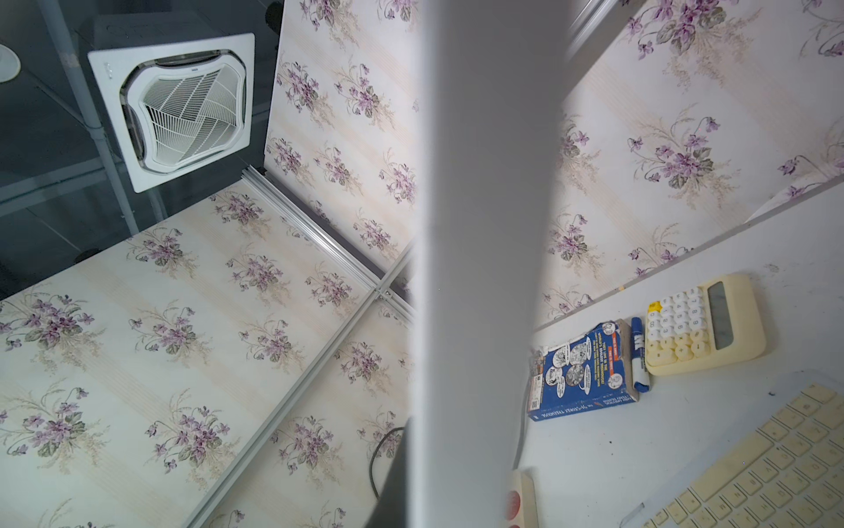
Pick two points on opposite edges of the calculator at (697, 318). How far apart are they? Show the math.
Physical span ~ 11.4 cm
Edges: (691, 288), (709, 367)
Span in the image = sqrt((709 - 691)**2 + (367 - 288)**2) = 81 px
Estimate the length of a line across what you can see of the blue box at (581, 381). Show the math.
Physical span ~ 12.0 cm
Edges: (573, 340), (587, 410)
Span in the image = sqrt((587 - 573)**2 + (410 - 340)**2) = 71 px
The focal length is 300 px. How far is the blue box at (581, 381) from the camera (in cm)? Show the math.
Distance = focal length * physical span / span in the image = 300 * 12.0 / 71 = 50.7 cm
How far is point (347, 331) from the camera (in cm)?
86.9
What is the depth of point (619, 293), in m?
0.617
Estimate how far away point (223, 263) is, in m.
0.816
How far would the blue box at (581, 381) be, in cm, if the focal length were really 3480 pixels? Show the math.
Distance = focal length * physical span / span in the image = 3480 * 12.0 / 71 = 588.2 cm
